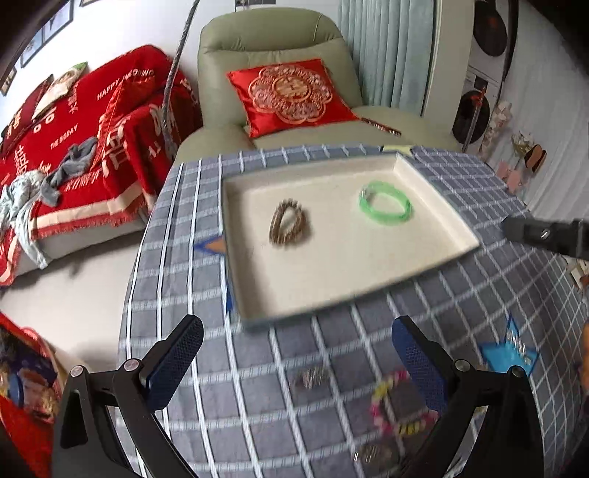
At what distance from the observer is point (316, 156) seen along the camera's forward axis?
0.385 m

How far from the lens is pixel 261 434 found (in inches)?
5.42

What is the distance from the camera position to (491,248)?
0.250m

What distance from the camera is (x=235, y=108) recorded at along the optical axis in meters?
0.788

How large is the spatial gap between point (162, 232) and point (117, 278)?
36.08 inches

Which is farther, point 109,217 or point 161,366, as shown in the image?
point 109,217

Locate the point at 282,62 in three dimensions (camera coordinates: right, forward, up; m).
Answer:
(-0.065, 0.748, 0.840)

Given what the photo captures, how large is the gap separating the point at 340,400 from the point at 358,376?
0.026 m

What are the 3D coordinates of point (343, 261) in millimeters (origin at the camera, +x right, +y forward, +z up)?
(49, 237, -11)

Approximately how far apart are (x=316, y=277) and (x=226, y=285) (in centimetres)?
9.2

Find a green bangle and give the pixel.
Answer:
(386, 202)

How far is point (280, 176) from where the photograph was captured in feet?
1.025

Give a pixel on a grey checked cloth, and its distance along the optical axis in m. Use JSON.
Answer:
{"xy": [257, 367], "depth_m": 0.174}

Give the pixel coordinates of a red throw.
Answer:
(92,122)

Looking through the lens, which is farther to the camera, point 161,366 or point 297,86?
point 297,86

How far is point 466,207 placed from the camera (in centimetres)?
30.6

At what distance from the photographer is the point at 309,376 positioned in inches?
6.67

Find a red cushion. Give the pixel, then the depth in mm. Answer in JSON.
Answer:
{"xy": [290, 96], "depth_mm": 679}

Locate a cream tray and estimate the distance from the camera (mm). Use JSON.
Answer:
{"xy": [434, 242], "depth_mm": 254}

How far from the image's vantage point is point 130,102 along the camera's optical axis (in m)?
0.573

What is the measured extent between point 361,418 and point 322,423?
33mm

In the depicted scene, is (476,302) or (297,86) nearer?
(476,302)

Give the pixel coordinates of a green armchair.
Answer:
(272,48)
